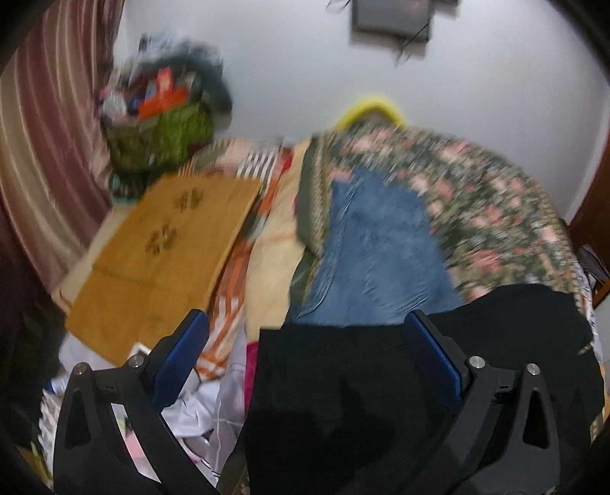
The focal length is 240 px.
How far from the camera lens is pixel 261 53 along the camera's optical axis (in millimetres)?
963

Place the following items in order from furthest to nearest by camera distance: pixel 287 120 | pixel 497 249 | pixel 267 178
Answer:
pixel 287 120 > pixel 267 178 > pixel 497 249

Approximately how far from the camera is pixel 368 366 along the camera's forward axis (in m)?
0.211

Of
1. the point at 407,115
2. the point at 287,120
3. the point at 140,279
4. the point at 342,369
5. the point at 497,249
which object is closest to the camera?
the point at 342,369

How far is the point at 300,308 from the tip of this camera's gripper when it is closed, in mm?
175

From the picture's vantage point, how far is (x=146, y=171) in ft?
3.862

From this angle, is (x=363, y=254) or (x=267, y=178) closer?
(x=363, y=254)

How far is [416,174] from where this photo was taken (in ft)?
1.636

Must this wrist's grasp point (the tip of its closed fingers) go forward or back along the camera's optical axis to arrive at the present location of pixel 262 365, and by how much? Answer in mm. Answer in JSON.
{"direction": "forward", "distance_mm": 92}

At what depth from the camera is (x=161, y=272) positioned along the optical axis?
1.212ft

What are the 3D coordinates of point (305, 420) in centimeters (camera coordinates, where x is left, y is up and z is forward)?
(0.0, -15.5, 16.7)

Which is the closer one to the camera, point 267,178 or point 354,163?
point 354,163

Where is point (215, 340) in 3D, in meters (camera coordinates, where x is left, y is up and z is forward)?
(0.146, -0.152, 0.337)

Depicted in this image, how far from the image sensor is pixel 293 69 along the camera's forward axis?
102.5 centimetres

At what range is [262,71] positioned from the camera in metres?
1.047

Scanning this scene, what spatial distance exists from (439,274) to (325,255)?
19.6 centimetres

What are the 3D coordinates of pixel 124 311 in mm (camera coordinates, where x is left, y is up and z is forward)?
(317, -114, 308)

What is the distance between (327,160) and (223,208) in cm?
26.8

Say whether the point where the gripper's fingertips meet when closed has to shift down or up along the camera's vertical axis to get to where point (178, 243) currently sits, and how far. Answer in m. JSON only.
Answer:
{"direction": "up", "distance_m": 0.039}

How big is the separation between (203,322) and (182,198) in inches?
20.24

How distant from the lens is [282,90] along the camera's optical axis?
112.9 centimetres

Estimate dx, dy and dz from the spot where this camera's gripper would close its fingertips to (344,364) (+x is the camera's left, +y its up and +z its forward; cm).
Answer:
(-4.0, -8.7, 8.6)

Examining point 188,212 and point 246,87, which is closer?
point 188,212

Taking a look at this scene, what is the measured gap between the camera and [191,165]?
0.731 m

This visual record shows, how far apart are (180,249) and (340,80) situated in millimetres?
1192

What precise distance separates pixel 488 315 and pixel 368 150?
0.456 metres

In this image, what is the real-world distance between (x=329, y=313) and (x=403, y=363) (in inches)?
4.72
